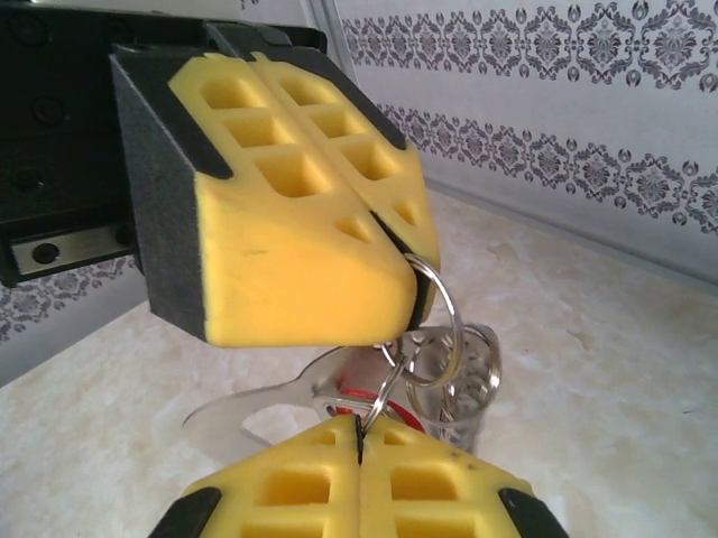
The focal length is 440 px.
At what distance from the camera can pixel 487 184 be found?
24.95 inches

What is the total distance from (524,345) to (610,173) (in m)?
0.212

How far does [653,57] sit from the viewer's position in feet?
1.227

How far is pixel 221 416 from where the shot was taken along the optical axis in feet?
1.479

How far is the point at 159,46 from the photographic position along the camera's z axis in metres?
0.097

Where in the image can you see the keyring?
(454, 317)

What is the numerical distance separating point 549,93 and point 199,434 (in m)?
0.515

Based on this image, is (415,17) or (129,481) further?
(415,17)

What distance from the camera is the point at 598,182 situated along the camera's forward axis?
1.586ft

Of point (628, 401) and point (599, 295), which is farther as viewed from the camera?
point (599, 295)

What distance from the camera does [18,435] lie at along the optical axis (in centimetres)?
52.9

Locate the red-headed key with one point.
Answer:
(357, 397)

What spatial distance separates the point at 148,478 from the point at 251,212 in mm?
460

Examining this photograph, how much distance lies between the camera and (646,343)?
1.272 ft

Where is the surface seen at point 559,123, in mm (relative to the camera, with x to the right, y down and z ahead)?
(221, -166, 485)

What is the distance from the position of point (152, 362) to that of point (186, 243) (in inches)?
21.73

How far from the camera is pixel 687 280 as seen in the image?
433 mm

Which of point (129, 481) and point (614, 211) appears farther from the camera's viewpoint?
point (614, 211)

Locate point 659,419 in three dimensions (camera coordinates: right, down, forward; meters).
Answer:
(0.231, 0.113, 0.336)
